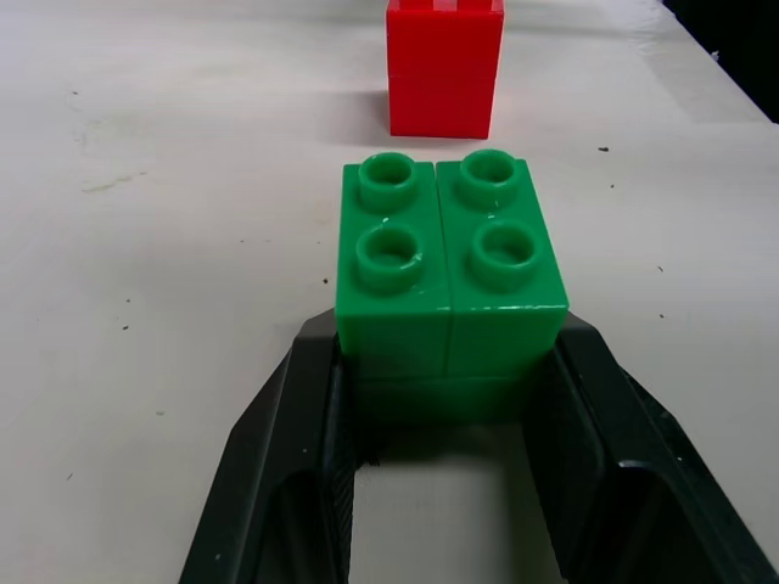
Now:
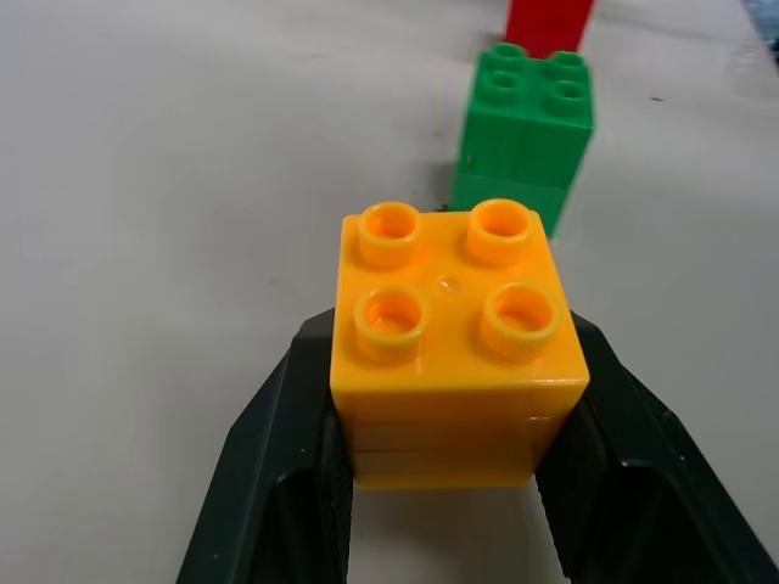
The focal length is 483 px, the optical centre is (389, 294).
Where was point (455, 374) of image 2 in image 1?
moved
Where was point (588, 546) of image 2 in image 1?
on the gripper
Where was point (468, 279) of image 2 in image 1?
moved
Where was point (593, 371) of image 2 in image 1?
on the gripper
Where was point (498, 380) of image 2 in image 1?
moved
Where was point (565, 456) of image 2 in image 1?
on the gripper
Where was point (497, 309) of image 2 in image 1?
moved
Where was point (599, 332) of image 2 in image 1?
on the gripper
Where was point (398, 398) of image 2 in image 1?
moved
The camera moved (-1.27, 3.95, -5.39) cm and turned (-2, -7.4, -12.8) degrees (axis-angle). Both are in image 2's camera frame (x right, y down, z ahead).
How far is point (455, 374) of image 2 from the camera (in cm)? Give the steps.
Match in image 1: it moved, so can't triangulate
Depth ≈ 6.3 cm
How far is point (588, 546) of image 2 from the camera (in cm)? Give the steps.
Match in image 1: it moves with the camera, so can't triangulate
Depth ≈ 6.5 cm
